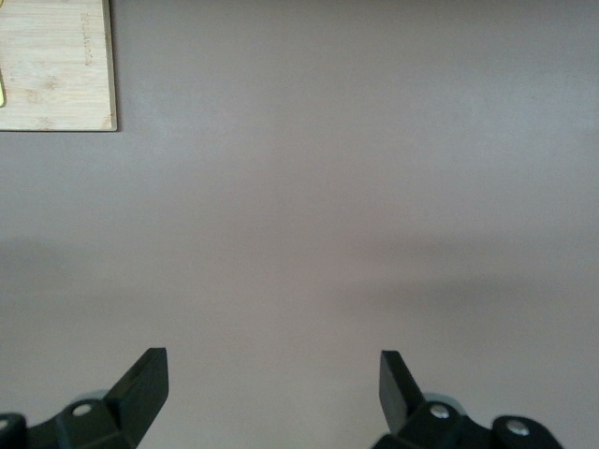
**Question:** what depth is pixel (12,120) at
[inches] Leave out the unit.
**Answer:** 20.6

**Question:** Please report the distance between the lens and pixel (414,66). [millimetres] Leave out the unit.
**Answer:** 520

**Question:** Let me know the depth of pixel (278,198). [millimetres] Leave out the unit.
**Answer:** 550

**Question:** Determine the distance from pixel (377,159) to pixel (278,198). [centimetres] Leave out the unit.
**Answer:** 16.0

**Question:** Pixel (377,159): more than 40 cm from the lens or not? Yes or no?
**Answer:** Yes

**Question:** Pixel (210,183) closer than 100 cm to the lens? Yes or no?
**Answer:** Yes

